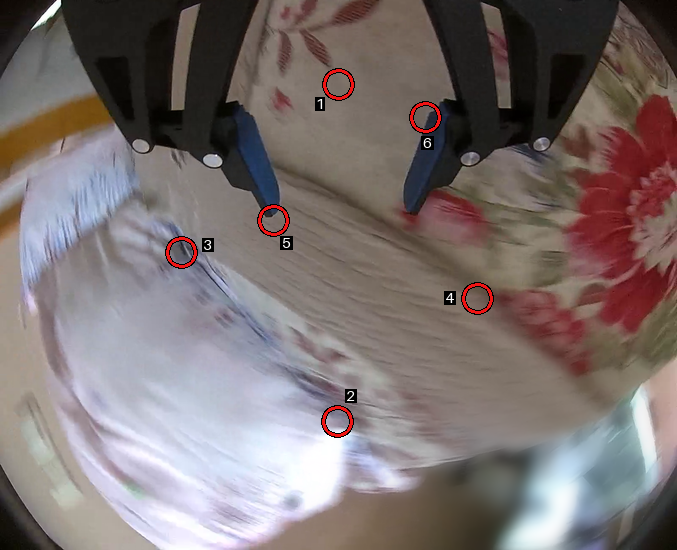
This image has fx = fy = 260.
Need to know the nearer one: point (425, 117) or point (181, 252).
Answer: point (425, 117)
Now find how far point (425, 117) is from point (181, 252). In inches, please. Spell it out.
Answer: thirteen inches
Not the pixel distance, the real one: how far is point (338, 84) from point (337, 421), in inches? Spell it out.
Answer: twelve inches
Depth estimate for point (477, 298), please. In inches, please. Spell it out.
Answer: five inches
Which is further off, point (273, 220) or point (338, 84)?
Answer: point (273, 220)
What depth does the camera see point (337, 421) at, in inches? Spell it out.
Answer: ten inches
